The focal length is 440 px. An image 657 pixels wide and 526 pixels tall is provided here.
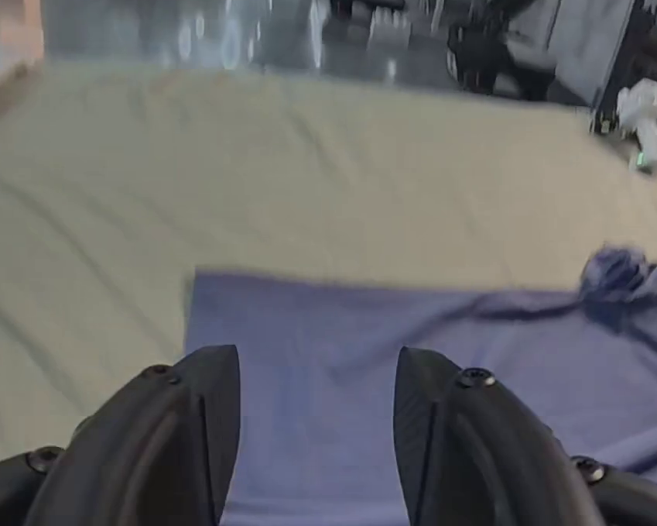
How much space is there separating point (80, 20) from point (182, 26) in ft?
3.06

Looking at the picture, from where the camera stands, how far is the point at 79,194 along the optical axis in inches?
18.59

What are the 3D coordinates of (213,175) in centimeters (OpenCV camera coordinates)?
(-14.8, -11.0, 54.6)

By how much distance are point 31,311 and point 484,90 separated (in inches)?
104.63

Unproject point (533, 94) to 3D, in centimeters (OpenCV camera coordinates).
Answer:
(132.1, -102.1, 244.5)

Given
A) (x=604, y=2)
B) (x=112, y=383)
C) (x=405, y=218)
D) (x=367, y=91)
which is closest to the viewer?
(x=112, y=383)

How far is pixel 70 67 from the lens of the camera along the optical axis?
2.480 feet

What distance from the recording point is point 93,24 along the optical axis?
2712 millimetres

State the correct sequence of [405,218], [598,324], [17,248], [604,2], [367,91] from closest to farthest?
[17,248] < [598,324] < [405,218] < [367,91] < [604,2]

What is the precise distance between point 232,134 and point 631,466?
65.3 centimetres

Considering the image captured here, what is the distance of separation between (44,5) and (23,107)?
387.7cm

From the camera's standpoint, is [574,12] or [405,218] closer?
[405,218]

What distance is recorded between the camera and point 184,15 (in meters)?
3.08

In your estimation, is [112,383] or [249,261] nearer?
[112,383]

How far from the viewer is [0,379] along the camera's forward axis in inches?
11.37

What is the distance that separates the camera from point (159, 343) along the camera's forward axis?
354 millimetres

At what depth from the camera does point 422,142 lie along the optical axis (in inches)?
27.97

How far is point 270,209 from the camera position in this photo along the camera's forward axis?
0.51m

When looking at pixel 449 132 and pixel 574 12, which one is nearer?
pixel 449 132

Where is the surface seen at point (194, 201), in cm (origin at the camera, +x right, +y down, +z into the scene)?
(-15.9, -6.9, 50.1)

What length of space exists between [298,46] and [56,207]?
267.7 centimetres

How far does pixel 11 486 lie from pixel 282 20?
12.493ft

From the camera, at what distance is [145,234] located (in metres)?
0.45
